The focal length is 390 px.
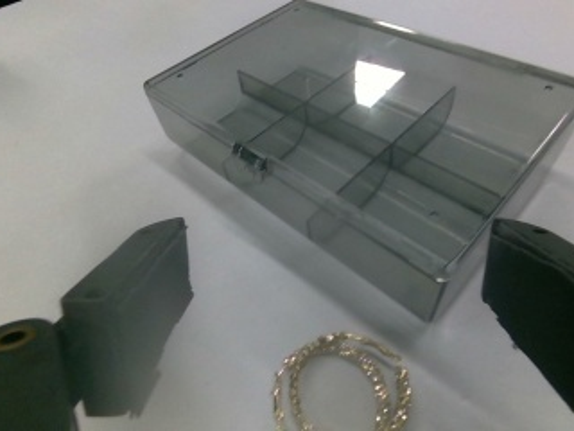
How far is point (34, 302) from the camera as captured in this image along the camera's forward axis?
7.55 inches

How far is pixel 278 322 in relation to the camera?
0.167 meters

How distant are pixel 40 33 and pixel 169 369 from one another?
0.393 metres

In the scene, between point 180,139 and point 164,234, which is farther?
point 180,139

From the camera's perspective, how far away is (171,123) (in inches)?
8.59

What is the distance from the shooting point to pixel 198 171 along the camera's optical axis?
234 mm

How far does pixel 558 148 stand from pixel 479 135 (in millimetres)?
52

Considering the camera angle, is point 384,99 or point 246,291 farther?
point 384,99

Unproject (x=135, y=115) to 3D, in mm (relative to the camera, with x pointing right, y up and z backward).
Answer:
(-107, 71, -280)

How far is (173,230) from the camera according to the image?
9.2cm

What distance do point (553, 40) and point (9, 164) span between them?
388 mm

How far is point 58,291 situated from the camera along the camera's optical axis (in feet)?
0.636

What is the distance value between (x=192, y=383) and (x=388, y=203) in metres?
0.123

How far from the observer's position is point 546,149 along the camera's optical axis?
0.154m

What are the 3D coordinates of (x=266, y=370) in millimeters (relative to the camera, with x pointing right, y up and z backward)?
(-8, -62, -155)

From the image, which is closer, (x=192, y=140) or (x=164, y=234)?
(x=164, y=234)

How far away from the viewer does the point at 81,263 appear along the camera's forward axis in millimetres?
203
